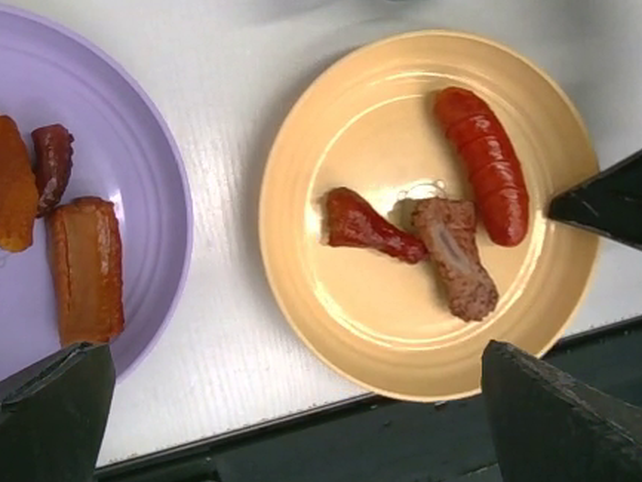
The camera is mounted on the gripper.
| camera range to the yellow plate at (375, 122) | 36.2 centimeters. |
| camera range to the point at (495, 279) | 38.4 centimeters. |
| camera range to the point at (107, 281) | 31.1 centimeters. |
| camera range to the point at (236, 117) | 34.6 centimeters. |
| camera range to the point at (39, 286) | 31.5 centimeters. |
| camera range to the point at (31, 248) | 31.3 centimeters. |
